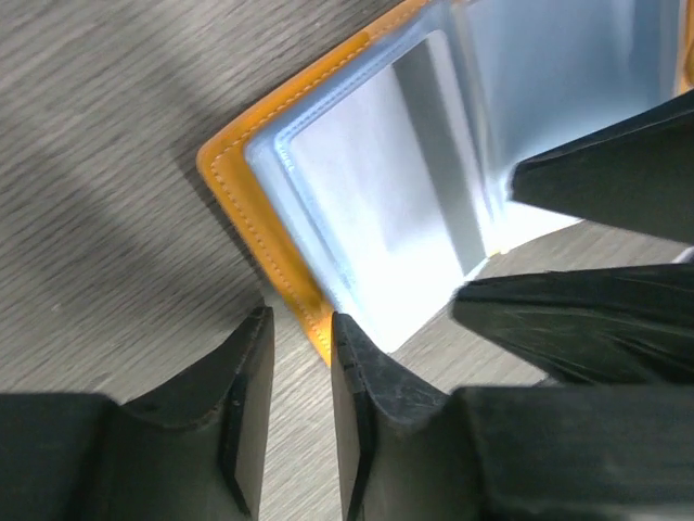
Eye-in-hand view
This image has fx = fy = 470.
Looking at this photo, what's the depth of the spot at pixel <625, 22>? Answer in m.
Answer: 0.155 m
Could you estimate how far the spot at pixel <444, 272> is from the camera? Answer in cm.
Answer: 16.7 cm
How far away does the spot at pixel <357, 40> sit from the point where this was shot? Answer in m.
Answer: 0.125 m
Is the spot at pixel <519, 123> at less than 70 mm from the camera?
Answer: No
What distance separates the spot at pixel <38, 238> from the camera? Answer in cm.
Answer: 10.4 cm
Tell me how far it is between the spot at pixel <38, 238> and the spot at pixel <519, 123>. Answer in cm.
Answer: 14.4 cm
